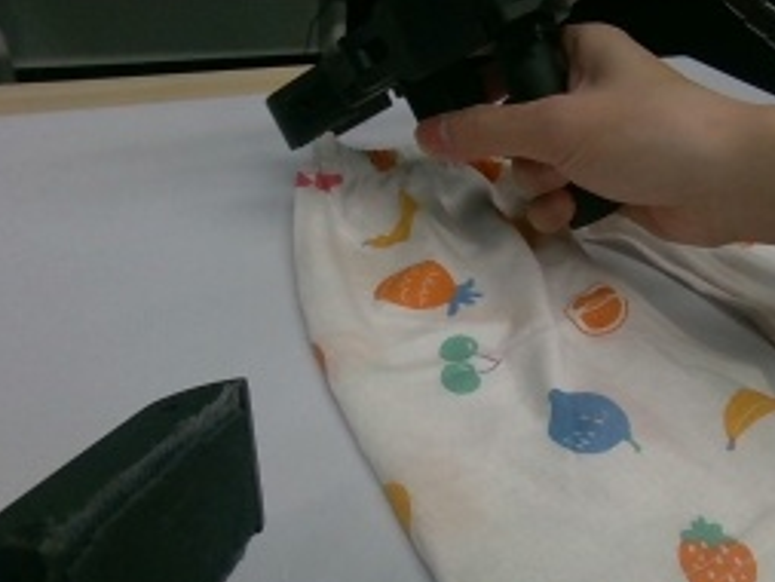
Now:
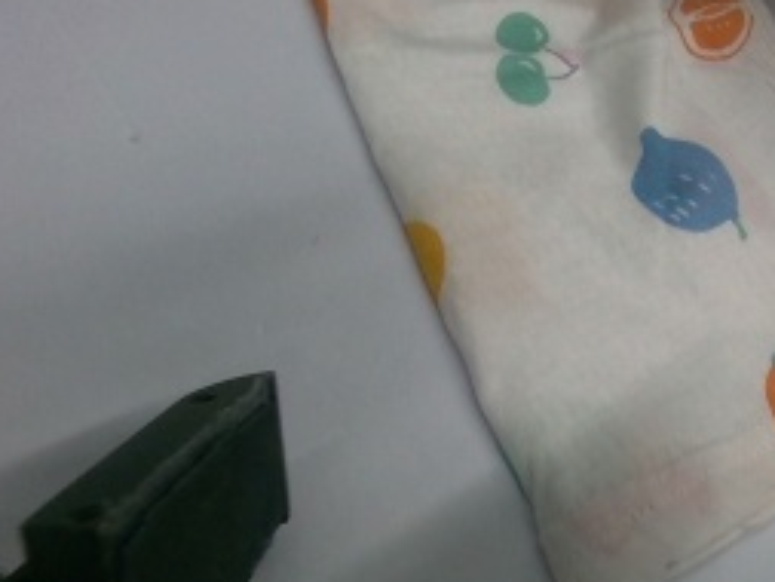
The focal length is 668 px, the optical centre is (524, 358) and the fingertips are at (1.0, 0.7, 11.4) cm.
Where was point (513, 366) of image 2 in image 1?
[465, 569]
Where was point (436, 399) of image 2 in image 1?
out of view
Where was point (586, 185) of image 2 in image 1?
[513, 437]
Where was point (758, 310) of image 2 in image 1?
[663, 501]
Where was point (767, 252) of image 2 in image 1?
[662, 457]
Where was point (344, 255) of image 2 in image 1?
[342, 515]
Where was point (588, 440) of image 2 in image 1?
out of view
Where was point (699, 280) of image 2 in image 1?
[609, 487]
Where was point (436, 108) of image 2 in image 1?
[400, 408]
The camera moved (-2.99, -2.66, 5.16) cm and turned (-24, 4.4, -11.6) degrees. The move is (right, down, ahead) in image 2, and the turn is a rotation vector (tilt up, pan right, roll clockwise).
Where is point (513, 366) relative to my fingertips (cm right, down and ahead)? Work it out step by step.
Same point in image 1: (465, 569)
Lens distortion: small
With the camera's turn undone = (465, 569) rotated by (24, -4.4, 11.6) degrees = (403, 264)
Disparity in x = 403 - 513 = -110 px
Pixels from centre = 403 - 524 = -121 px
Depth = (focal length * move right - pixels from centre * move ahead) / disparity = (668 * (-2.99) - (-121) * 5.16) / (-110) = (-1997.32 - (-624.36)) / (-110) = -1372.96 / (-110) = 12.5 cm
Right of the camera = (x - centre x) * depth / focal length = (513 - 524) * 12.5 / 668 = -0.2 cm
Down from the camera = (y - centre y) * depth / focal length = (366 - 358) * 12.5 / 668 = 0.1 cm
From the fingertips = (right, down, depth) - fingertips = (-0.2, 0.1, 12.5) - (1.0, 0.7, 11.4) = (-1.2, -0.6, 1.1) cm
Between the fingers? maybe
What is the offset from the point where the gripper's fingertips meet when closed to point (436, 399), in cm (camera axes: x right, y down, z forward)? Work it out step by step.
Same point in image 1: out of view, so can't triangulate
Depth by eye: about 12.3 cm
Right of the camera = (x - centre x) * depth / focal length = (436 - 524) * 12.3 / 668 = -1.6 cm
Down from the camera = (y - centre y) * depth / focal length = (399 - 358) * 12.3 / 668 = 0.8 cm
From the fingertips = (right, down, depth) - fingertips = (-1.6, 0.8, 12.3) - (1.0, 0.7, 11.4) = (-2.6, 0.1, 0.9) cm
Between the fingers? maybe
